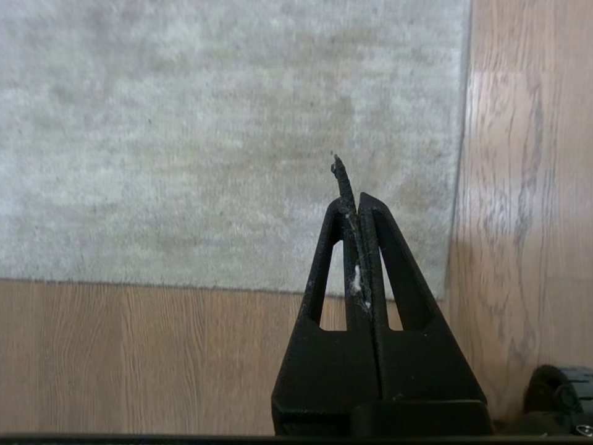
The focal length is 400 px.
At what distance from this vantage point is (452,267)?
57.2cm

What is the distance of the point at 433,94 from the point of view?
553 mm

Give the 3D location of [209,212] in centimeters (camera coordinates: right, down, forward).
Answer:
(-12.3, -1.4, 58.7)

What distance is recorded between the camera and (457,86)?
54.9 cm

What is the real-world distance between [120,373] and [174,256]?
0.20 m

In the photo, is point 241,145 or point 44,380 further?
point 44,380

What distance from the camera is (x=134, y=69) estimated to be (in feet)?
1.93

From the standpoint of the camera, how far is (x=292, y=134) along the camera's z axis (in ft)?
1.88

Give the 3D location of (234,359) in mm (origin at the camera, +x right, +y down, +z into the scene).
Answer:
(-90, 203, 602)

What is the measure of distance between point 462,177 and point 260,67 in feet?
1.07

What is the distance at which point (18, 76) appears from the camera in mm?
600

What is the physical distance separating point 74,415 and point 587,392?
28.32 inches

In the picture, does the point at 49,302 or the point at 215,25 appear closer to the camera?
the point at 215,25

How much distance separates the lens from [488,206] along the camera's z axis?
0.56 metres

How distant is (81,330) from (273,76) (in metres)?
0.47

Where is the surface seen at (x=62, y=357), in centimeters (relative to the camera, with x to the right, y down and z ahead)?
(-35.5, 20.6, 63.2)

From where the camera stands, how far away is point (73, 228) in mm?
608

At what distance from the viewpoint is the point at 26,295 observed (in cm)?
63.1

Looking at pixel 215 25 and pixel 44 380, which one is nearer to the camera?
pixel 215 25

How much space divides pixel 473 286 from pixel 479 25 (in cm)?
37.2

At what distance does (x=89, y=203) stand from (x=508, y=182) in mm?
604
